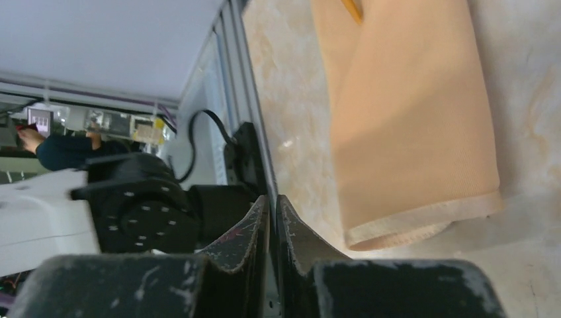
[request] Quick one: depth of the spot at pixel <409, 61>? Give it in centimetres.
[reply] 14.3
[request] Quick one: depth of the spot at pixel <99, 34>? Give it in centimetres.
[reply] 42.1
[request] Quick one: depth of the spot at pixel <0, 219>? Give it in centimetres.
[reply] 17.8
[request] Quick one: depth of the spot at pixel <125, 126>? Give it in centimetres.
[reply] 60.9
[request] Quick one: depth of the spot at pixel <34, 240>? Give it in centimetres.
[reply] 18.8
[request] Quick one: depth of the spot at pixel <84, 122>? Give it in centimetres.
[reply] 56.9
